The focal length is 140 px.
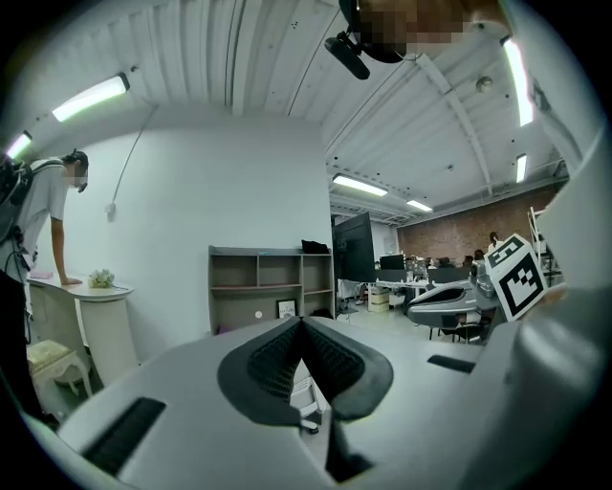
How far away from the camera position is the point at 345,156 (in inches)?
86.78

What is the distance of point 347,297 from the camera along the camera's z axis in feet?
14.083

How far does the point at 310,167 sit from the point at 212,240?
1.117 metres

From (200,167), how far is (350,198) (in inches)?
133.22

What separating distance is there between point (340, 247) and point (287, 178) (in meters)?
0.952

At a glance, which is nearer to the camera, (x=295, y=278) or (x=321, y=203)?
(x=295, y=278)

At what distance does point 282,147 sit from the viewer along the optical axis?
1259 millimetres

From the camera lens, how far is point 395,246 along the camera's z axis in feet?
16.242

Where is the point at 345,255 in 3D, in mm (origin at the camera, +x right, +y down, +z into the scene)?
(494, 117, 1660)

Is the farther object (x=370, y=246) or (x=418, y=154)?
(x=418, y=154)

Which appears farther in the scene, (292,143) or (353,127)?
(353,127)

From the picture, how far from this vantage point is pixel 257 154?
3.766 ft

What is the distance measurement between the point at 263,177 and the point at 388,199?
3938mm

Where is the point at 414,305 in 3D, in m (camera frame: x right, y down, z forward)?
(0.173, 0.095, 0.184)

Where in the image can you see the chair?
(307, 403)

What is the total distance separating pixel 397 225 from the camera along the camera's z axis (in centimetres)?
513.4

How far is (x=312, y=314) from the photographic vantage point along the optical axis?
3.695 feet

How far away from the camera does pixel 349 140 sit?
1835 mm
